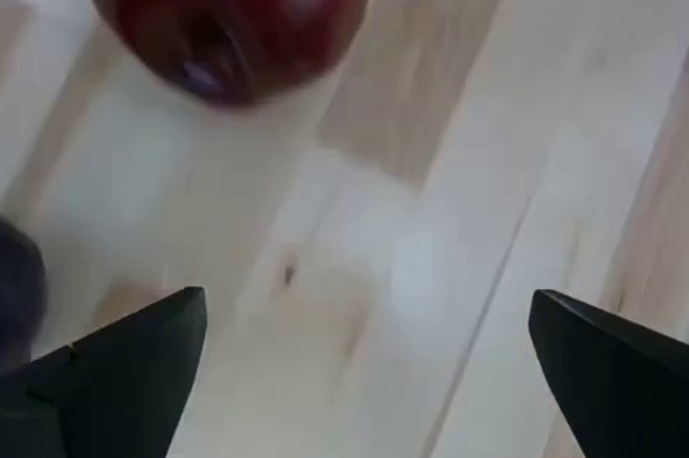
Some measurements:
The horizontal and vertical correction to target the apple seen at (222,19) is 3.6 cm left and 6.3 cm up.
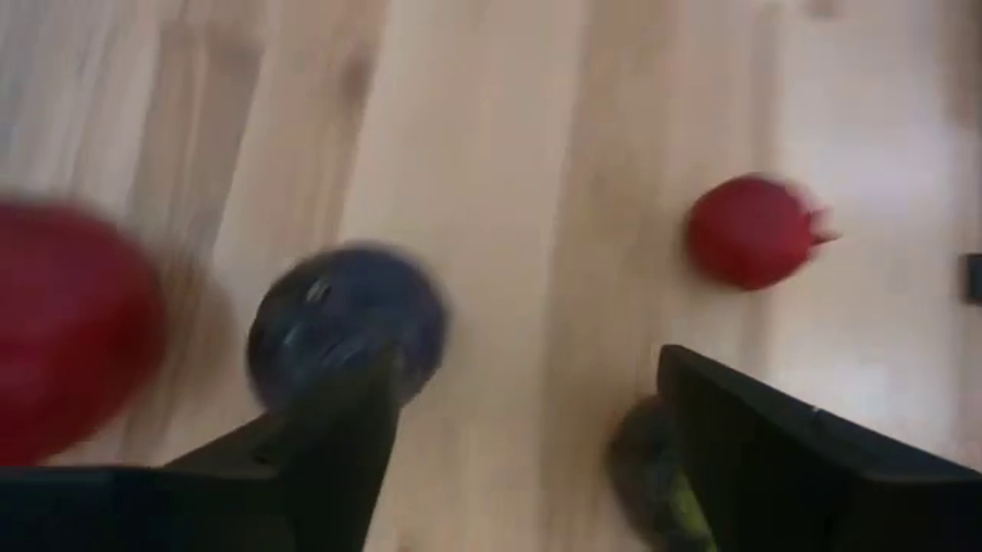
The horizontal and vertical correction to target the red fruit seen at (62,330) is 12.2 cm left and 0.0 cm up.
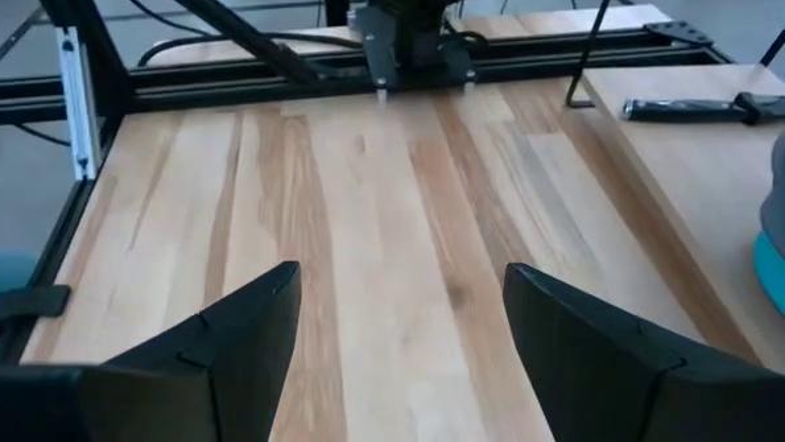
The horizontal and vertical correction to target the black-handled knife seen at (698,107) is 30.4 cm right and 0.3 cm up.
